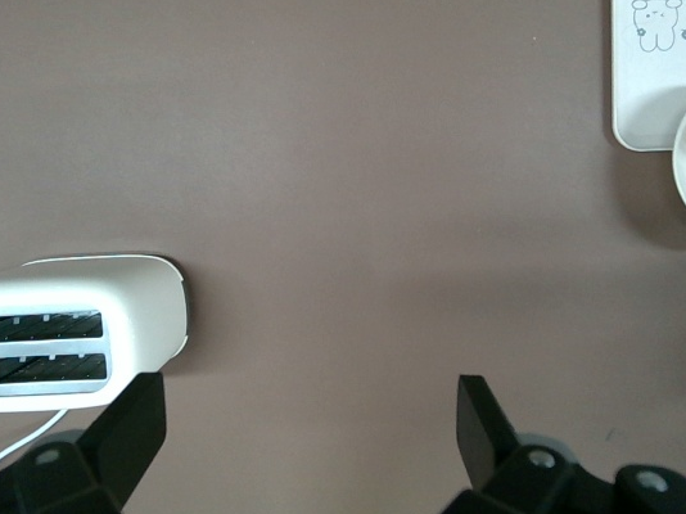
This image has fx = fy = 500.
**What is the depth gap between the gripper fingertips and the cream toaster at column 49, row 334, along the approach direction only, in centimetres? Format: JSON**
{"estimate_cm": 32.2}

**State the lateral offset of the cream toaster at column 49, row 334 with respect to the gripper tips. In centimetres, please. Format: JSON Count left as positive.**
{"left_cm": 28.2}

